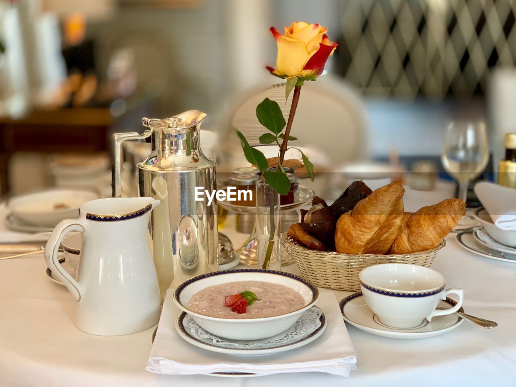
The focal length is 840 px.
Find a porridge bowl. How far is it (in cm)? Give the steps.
Location: (261, 310)
Edges: (176, 303), (316, 300)
Size in the image = √((316 - 176)² + (303 - 300)²) = 140 px
Physical size ≈ 17.2 cm
Distance = focal length · physical size / size in the image = 840 · 17.2 / 140 = 103.2 cm
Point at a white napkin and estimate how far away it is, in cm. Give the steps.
Location: (286, 361)
Edges: (151, 351), (353, 348)
Size in the image = √((353 - 151)² + (351 - 348)²) = 202 px
Physical size ≈ 23.0 cm
Distance = focal length · physical size / size in the image = 840 · 23.0 / 202 = 95.6 cm
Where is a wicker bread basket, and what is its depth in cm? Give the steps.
Location: (347, 263)
Edges: (298, 265), (434, 259)
Size in the image = √((434 - 298)² + (265 - 259)²) = 136 px
Physical size ≈ 18.9 cm
Distance = focal length · physical size / size in the image = 840 · 18.9 / 136 = 116.7 cm
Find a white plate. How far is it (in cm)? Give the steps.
Location: (250, 351)
Edges: (184, 339), (322, 333)
Size in the image = √((322 - 184)² + (339 - 333)²) = 138 px
Physical size ≈ 16.1 cm
Distance = focal length · physical size / size in the image = 840 · 16.1 / 138 = 98.0 cm
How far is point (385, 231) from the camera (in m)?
1.14
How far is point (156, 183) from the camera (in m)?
1.12
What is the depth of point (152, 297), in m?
1.06
